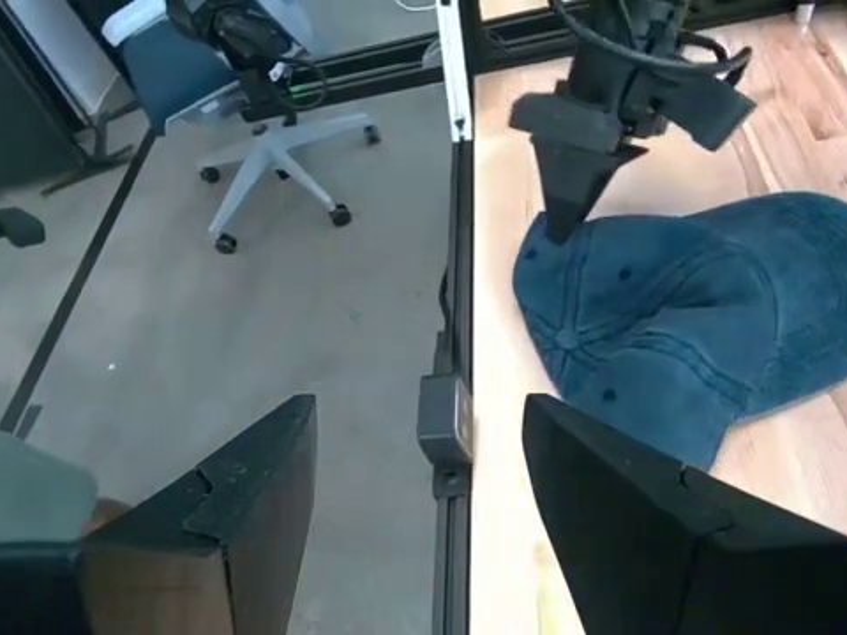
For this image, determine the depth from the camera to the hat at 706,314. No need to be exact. 34 centimetres.
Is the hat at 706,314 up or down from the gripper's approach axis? Down.
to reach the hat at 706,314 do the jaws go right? Yes.
